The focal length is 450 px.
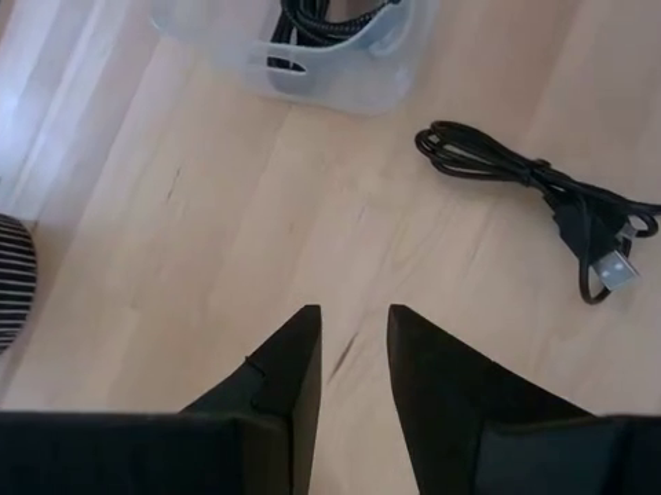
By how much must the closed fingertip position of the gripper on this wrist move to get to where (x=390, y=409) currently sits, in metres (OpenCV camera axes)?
(0.028, 0.069, 0.136)

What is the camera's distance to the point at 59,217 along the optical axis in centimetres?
35.9

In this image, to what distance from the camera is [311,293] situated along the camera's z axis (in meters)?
0.272

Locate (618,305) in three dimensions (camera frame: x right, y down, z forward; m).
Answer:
(0.138, 0.028, 0.220)

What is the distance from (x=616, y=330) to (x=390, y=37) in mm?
208

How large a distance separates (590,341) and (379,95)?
180 mm

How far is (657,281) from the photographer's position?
0.711 feet

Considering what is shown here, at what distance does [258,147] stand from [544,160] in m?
0.177

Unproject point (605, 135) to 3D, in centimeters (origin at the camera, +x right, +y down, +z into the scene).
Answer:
(14.0, -5.8, 23.4)

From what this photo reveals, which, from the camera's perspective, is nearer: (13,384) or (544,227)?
(544,227)

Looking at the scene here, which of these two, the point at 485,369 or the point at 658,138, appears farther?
the point at 658,138

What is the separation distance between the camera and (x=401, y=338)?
3.53 inches

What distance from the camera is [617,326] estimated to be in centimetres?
21.8

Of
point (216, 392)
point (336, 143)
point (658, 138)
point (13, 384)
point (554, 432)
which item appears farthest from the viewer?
point (13, 384)

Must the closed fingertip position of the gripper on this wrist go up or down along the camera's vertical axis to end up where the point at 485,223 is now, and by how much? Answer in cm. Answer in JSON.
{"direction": "up", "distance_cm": 3.3}

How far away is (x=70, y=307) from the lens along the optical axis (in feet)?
1.106

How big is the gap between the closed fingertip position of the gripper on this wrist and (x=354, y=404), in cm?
15.9

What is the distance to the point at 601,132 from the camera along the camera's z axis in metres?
0.235

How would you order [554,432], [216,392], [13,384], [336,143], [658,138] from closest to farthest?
[554,432], [216,392], [658,138], [336,143], [13,384]

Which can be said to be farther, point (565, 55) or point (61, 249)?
point (61, 249)

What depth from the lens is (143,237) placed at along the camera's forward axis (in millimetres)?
324

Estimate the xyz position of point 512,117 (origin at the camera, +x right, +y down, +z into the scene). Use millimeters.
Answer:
(100, -72, 251)

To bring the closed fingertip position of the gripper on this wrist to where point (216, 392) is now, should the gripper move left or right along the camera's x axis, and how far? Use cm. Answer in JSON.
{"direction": "left", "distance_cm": 2.1}

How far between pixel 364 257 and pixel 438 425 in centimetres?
19.6

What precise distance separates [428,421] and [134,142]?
340 millimetres

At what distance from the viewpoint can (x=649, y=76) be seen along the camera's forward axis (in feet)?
0.765

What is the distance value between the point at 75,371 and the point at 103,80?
242 mm
